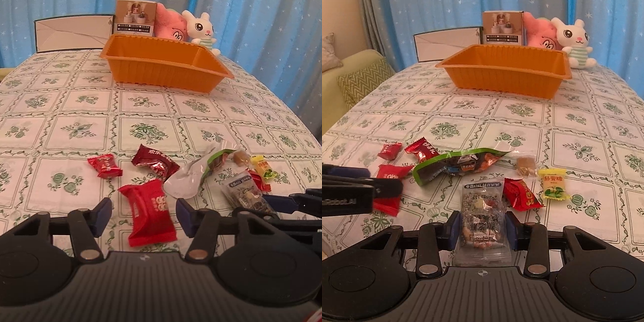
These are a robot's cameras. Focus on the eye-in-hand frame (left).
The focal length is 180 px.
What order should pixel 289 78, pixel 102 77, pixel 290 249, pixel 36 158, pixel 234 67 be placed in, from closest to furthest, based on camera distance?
pixel 290 249
pixel 36 158
pixel 102 77
pixel 234 67
pixel 289 78

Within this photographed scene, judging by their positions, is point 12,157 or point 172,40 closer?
point 12,157

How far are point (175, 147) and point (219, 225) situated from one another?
0.176 metres

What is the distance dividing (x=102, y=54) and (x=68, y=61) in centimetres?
19.9

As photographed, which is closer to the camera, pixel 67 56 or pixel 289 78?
pixel 67 56

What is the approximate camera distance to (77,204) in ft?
0.561

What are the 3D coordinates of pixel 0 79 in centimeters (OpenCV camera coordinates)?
(-100.3, -51.8, 75.1)

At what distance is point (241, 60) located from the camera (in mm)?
831

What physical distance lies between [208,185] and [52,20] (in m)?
0.652

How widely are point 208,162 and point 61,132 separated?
199mm

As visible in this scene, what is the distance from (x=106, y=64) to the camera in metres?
0.413

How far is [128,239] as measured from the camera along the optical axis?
0.149m

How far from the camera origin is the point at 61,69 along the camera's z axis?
0.366m

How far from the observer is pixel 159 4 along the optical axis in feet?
1.522

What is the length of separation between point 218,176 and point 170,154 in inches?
2.72

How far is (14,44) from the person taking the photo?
2.360 feet

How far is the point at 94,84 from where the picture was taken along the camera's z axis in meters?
0.336

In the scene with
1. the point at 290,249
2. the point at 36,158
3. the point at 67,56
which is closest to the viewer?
the point at 290,249

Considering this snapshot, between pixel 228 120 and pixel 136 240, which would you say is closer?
pixel 136 240

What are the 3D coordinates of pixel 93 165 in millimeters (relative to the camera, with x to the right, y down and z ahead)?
(-76, 5, 200)

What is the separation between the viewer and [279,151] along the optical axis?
0.301 metres

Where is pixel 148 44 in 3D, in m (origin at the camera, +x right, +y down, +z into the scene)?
(-0.028, -0.323, 0.440)

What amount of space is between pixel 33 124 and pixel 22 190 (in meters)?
0.123
